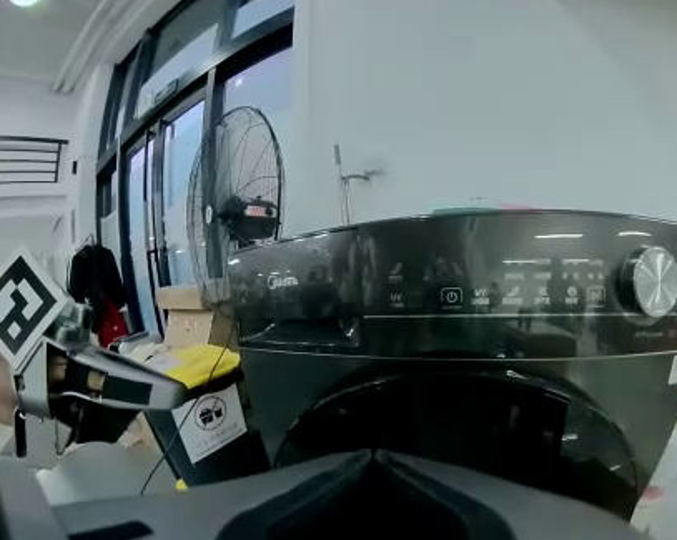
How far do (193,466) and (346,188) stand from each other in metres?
1.22

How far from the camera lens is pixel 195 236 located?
78.67 inches

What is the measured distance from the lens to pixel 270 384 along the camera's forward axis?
0.32 meters

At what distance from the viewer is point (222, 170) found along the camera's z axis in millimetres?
1899

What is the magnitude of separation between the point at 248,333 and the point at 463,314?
0.28m

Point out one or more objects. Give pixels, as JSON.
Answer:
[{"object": "dial", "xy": [651, 281]}]

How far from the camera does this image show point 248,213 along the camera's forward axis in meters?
0.97

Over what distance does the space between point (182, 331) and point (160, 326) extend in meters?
1.25

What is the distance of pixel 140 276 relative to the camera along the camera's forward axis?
7.941 ft

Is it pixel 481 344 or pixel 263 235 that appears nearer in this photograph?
pixel 481 344

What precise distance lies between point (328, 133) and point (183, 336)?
1322mm

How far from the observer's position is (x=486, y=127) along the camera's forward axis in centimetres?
86.5

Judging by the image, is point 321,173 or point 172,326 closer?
point 321,173

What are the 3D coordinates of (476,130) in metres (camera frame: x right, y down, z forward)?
(0.516, -0.577, 0.882)

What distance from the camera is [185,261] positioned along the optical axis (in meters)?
2.10

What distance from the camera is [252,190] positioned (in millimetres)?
1439

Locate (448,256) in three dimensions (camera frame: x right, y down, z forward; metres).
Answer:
(0.098, -0.015, 0.216)
